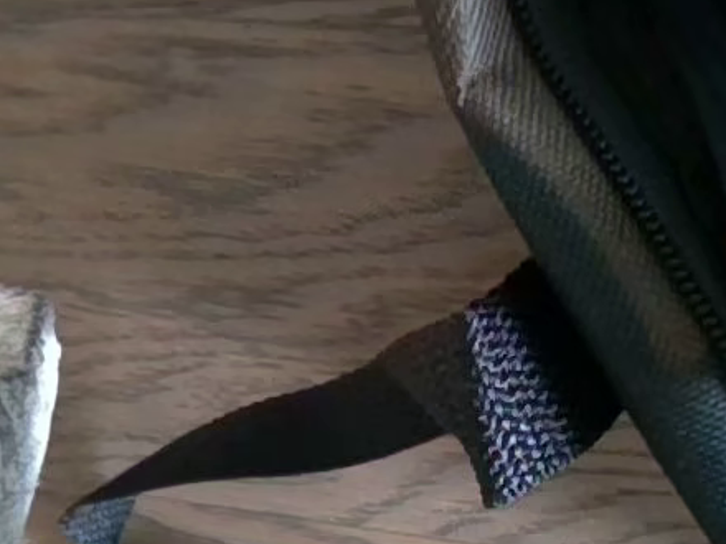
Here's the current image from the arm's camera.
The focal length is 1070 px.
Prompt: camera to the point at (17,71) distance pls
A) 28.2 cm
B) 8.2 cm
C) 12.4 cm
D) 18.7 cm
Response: A

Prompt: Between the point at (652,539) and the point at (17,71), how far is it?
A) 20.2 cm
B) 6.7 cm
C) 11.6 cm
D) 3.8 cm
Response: A

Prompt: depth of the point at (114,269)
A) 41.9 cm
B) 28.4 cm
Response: B

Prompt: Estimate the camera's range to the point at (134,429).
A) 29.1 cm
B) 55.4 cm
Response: A

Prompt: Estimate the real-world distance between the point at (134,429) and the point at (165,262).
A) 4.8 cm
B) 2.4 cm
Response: A

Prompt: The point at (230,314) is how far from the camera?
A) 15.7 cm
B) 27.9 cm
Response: B

